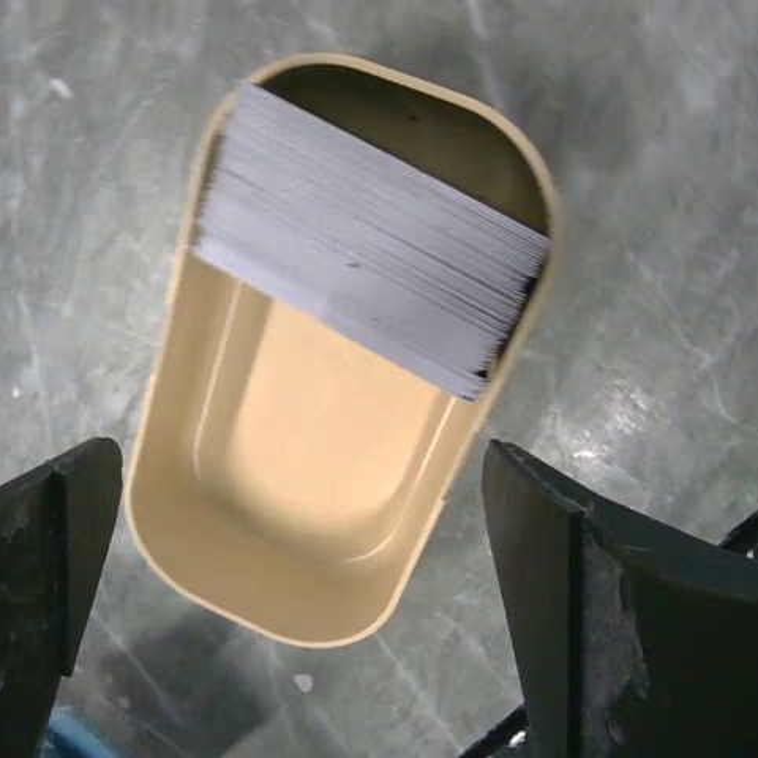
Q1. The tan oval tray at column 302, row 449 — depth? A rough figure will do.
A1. 266 millimetres

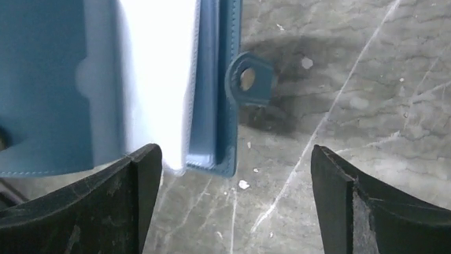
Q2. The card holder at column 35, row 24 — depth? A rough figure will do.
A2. 164 millimetres

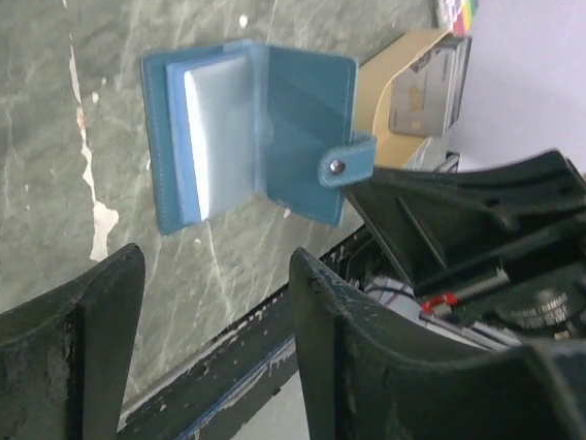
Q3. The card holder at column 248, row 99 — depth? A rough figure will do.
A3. 275 millimetres

